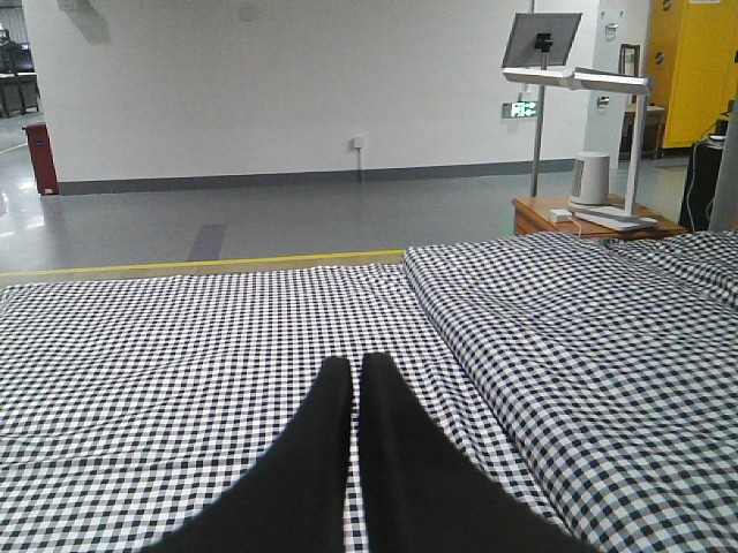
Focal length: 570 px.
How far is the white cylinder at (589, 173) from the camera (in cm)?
195.3
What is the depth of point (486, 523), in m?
0.06
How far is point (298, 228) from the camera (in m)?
3.58
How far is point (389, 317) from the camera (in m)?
1.23
